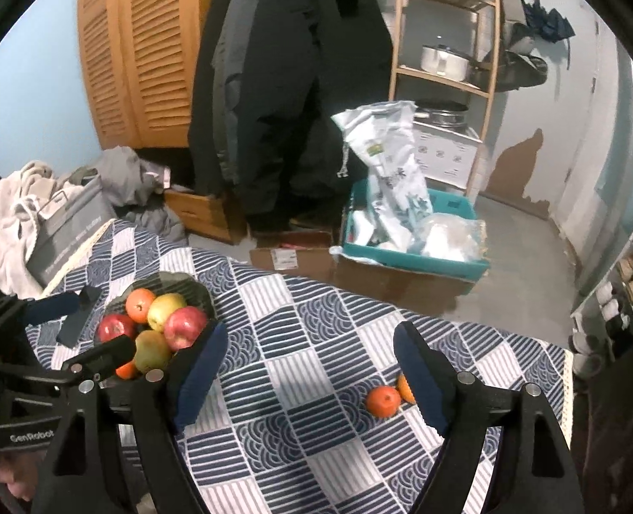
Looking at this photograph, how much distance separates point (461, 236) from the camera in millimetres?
532

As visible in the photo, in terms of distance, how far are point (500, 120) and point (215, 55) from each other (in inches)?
40.34

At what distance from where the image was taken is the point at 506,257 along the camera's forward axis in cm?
103.0

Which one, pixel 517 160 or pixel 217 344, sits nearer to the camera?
pixel 217 344

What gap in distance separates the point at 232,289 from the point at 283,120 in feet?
1.210

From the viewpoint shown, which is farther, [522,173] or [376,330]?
[522,173]

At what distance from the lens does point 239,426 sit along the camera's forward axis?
26.5 cm

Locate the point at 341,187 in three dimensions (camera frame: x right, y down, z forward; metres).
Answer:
(0.065, -0.177, 0.645)

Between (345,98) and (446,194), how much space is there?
15.45 inches

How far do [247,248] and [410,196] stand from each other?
66.3 centimetres

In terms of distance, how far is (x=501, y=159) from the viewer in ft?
3.946

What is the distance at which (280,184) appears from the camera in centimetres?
70.0

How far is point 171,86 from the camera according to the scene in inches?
22.88

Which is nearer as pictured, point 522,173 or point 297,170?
point 297,170

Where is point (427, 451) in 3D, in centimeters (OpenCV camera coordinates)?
(15.3, 26.5, 25.5)

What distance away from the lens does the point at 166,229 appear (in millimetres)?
922

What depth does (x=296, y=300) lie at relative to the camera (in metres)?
0.402

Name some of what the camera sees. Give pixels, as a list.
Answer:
- flat black phone (79, 317)
